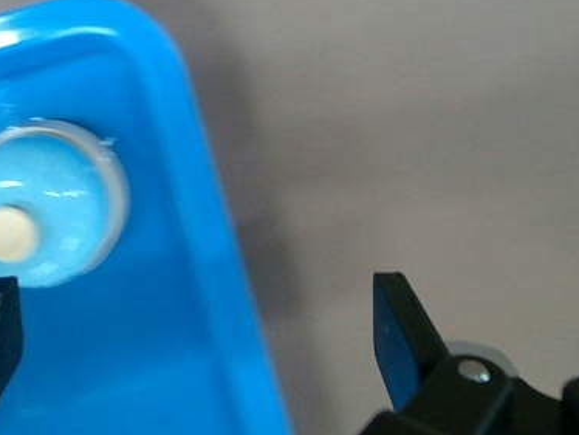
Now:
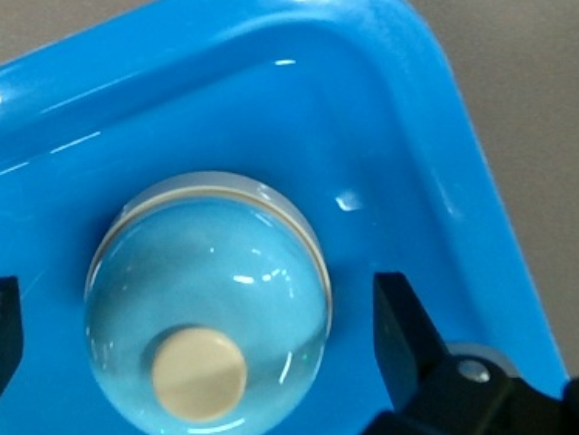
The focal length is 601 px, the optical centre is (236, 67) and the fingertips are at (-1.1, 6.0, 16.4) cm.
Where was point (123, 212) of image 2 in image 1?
out of view
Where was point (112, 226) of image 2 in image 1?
out of view
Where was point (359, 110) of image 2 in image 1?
[137, 97]
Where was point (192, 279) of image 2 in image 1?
[22, 182]
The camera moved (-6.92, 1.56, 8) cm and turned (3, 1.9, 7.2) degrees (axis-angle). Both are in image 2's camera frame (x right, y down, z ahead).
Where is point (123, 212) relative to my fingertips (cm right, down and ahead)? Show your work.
In image 1: out of view, so can't triangulate
Depth ≈ 15.5 cm
Right of the camera = (x - centre x) × depth / focal length = (123 - 236) × 15.5 / 601 = -2.9 cm
Down from the camera = (y - centre y) × depth / focal length = (212 - 67) × 15.5 / 601 = 3.7 cm
From the fingertips = (right, down, depth) - fingertips = (-2.9, 3.7, 15.5) - (-1.1, 6.0, 16.4) = (-1.8, -2.3, -0.9) cm
Would closing now pinch that exact spot? no
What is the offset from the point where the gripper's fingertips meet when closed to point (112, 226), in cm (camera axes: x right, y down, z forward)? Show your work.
In image 1: out of view, so can't triangulate
Depth ≈ 15.0 cm
Right of the camera = (x - centre x) × depth / focal length = (112 - 236) × 15.0 / 601 = -3.1 cm
Down from the camera = (y - centre y) × depth / focal length = (226 - 67) × 15.0 / 601 = 4.0 cm
From the fingertips = (right, down, depth) - fingertips = (-3.1, 4.0, 15.0) - (-1.1, 6.0, 16.4) = (-2.0, -2.0, -1.4) cm
Would closing now pinch that exact spot? no
